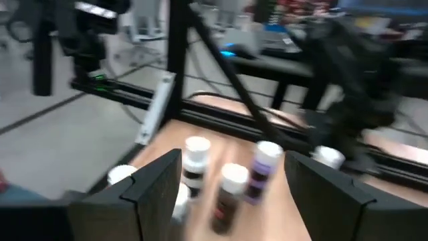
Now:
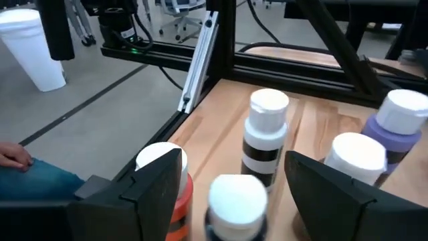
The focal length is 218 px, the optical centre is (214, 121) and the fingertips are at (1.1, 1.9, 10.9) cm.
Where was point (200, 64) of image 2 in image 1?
[157, 109]
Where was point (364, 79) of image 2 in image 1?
[267, 128]
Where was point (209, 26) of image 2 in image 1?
[168, 82]
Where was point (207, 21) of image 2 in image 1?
[166, 79]
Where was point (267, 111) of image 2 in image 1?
[196, 150]
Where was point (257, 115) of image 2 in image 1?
[190, 152]
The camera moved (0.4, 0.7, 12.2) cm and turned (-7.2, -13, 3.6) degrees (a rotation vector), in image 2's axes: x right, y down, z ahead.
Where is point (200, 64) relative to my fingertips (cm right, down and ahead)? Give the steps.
Match in image 1: (157, 109)
Lens distortion: small
Without the rotation = (157, 109) rotated by (7.2, 13, -3.6) degrees = (206, 84)
Shift in y = 84 - 64 = 20 px
Pixels from centre = 84 - 121 = -37 px
Depth = (focal length × move down - pixels from centre × move ahead) / shift = (218 × 0.7 - (-37) × 12.2) / 20 = (152.6 - (-451.4)) / 20 = 604 / 20 = 30.2 cm
Right of the camera = (x - centre x) × depth / focal length = (200 - 214) × 30.2 / 218 = -1.9 cm
Down from the camera = (y - centre y) × depth / focal length = (64 - 121) × 30.2 / 218 = -7.9 cm
From the fingertips = (right, down, depth) - fingertips = (-1.9, -7.9, 30.2) - (1.1, 1.9, 10.9) = (-3.0, -9.8, 19.3) cm
Would the fingertips close on that exact spot? no
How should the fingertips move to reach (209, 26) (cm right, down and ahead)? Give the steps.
Match in image 1: (168, 82)
Lens distortion: small
Without the rotation = (168, 82) rotated by (7.2, 13, -3.6) degrees = (214, 56)
Shift in y = 56 - 26 = 30 px
Pixels from centre = 56 - 121 = -65 px
Depth = (focal length × move down - pixels from centre × move ahead) / shift = (218 × 0.7 - (-65) × 12.2) / 30 = (152.6 - (-793)) / 30 = 945.6 / 30 = 31.5 cm
Right of the camera = (x - centre x) × depth / focal length = (209 - 214) × 31.5 / 218 = -0.7 cm
Down from the camera = (y - centre y) × depth / focal length = (26 - 121) × 31.5 / 218 = -13.7 cm
From the fingertips = (right, down, depth) - fingertips = (-0.7, -13.7, 31.5) - (1.1, 1.9, 10.9) = (-1.8, -15.6, 20.6) cm
Would the fingertips close on that exact spot? no
